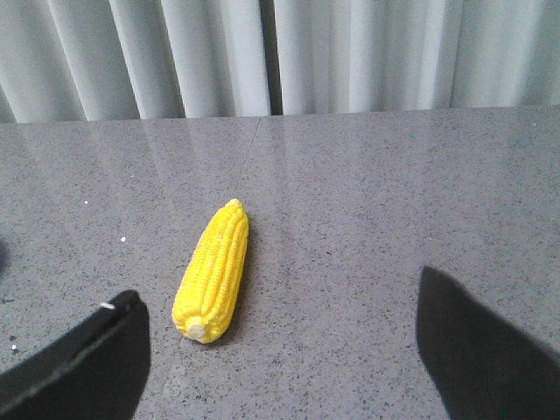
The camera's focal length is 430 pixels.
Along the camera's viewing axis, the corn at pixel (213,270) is 36.4 cm out.
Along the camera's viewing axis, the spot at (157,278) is 43.0 cm out.
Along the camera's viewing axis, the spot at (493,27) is 65.0 cm out.
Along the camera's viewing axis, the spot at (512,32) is 64.6 cm out.
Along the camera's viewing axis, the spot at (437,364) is 10.6 cm out.
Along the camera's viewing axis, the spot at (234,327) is 37.2 cm out.
